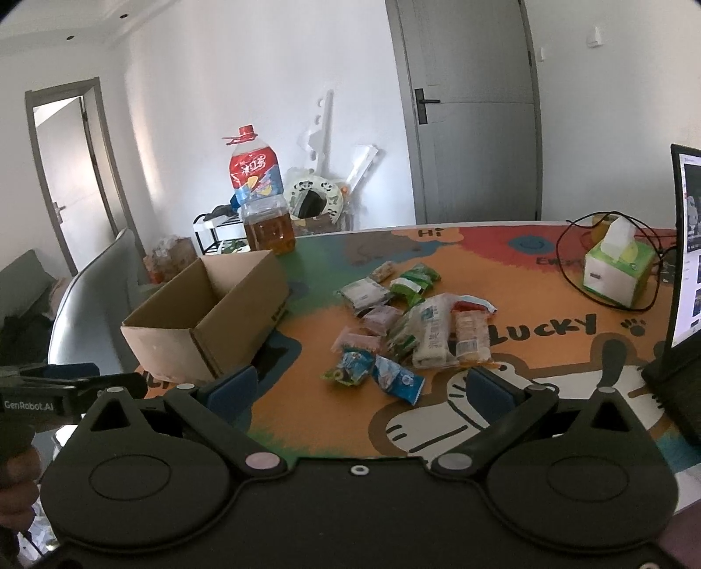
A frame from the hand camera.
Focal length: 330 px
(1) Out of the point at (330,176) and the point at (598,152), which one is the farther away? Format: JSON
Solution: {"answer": "point at (330,176)"}
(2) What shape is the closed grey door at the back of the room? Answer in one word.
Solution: Rectangular
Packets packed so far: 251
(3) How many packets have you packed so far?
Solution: 251 packets
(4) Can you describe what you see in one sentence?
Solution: A colourful cartoon-patterned table holds a pile of small packaged items, an open cardboard box, a large bottle with a red cap, a tissue box and part of a monitor, with a gripper in front and doors in the white walls behind.
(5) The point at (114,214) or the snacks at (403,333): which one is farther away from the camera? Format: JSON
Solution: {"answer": "point at (114,214)"}
